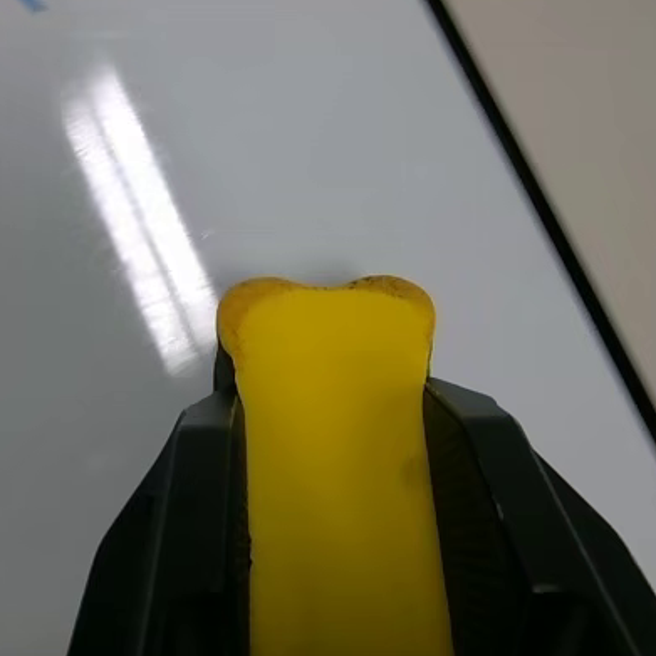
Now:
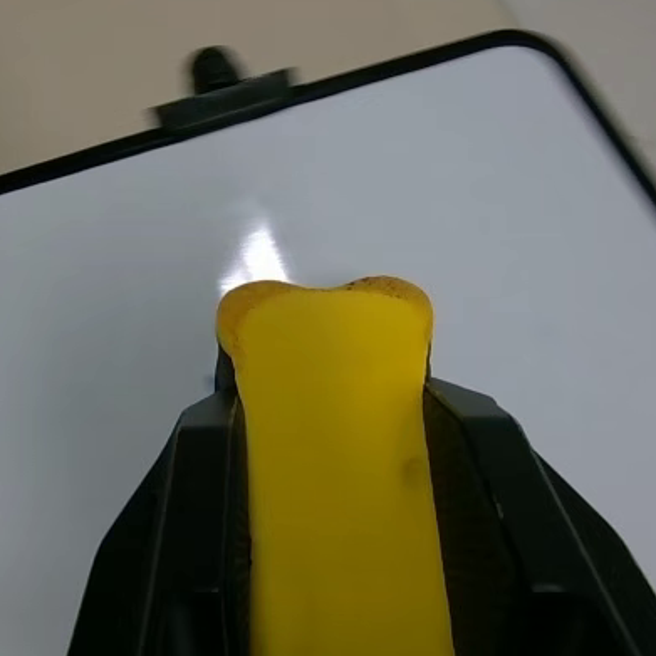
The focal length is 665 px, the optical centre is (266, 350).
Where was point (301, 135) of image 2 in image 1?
out of view
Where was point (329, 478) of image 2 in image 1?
moved
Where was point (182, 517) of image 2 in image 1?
on the gripper
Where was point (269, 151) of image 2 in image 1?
out of view
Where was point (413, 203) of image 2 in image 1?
out of view
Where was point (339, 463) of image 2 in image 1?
moved
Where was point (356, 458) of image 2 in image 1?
moved
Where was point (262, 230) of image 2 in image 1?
out of view
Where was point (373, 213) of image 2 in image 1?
out of view
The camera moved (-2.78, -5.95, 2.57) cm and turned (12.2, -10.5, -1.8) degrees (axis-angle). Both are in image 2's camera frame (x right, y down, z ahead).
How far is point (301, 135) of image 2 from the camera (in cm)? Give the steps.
Match in image 1: out of view, so can't triangulate
Estimated depth ≈ 14.4 cm
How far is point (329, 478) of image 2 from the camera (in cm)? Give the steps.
Match in image 1: it moved, so can't triangulate
Estimated depth ≈ 8.6 cm
